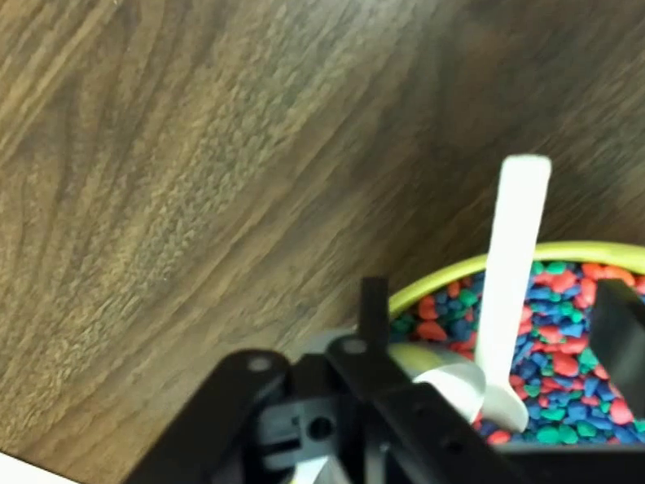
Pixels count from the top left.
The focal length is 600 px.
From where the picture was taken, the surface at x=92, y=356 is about 26.9 cm away.
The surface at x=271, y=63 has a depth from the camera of 21.8 cm.
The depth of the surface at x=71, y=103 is 23.5 cm.
